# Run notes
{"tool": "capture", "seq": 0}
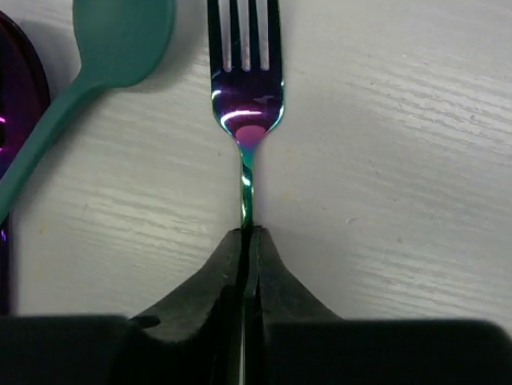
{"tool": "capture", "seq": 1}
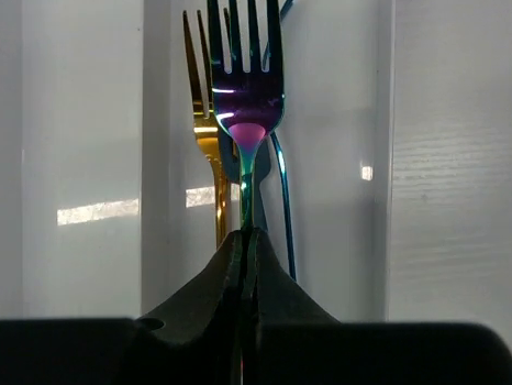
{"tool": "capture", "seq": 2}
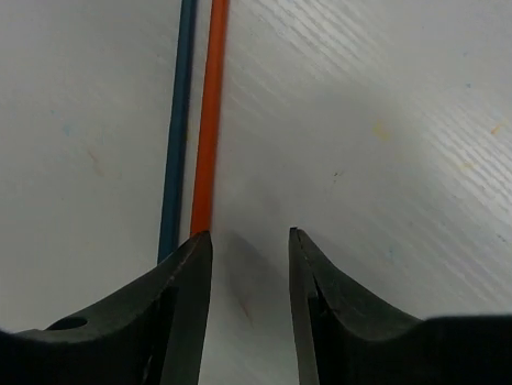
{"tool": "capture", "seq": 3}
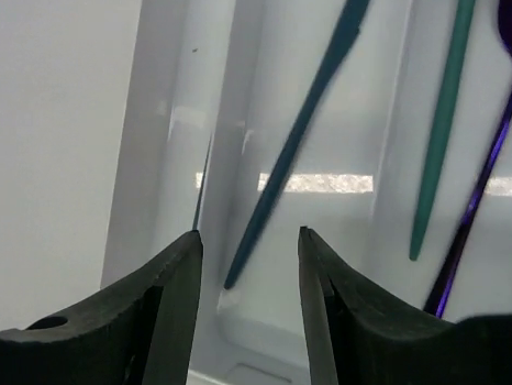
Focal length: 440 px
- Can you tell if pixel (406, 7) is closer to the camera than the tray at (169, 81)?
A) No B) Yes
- B) Yes
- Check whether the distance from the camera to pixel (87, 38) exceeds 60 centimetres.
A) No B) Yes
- A) No
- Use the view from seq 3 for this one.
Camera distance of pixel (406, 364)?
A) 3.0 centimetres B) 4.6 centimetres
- B) 4.6 centimetres
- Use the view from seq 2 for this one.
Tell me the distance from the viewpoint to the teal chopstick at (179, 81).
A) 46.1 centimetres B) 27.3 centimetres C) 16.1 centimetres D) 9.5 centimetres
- C) 16.1 centimetres
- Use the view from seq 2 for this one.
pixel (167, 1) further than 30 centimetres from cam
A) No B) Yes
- A) No
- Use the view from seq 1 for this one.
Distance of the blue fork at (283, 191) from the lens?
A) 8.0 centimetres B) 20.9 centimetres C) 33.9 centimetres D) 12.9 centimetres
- B) 20.9 centimetres
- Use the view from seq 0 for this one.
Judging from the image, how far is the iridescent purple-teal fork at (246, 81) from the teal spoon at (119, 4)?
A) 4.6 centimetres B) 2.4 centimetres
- A) 4.6 centimetres
